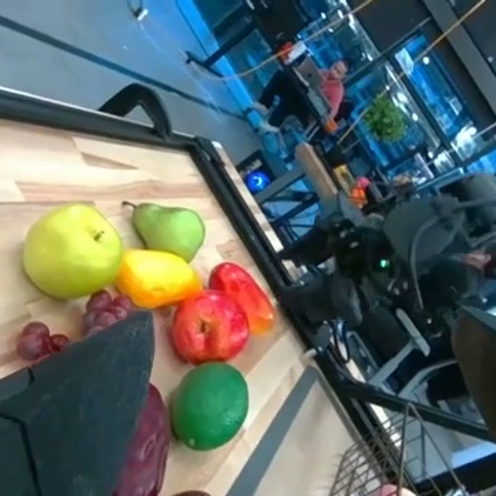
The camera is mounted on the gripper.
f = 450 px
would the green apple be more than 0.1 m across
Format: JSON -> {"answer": false}
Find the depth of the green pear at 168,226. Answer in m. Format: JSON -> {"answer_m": 0.512}
